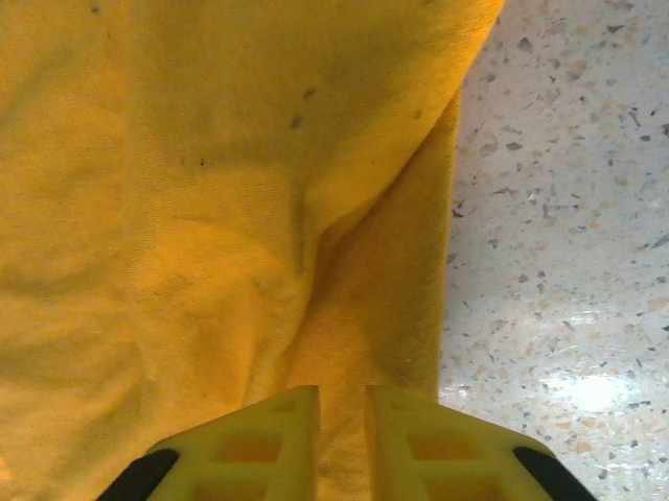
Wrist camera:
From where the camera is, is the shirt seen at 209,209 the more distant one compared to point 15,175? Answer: No.
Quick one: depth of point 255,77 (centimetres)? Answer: About 10.5 cm.
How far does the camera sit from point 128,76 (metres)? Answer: About 0.113 m.
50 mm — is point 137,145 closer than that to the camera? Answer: No.
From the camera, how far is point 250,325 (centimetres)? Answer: About 11.9 cm.
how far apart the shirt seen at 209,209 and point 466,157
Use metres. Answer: About 0.070 m.
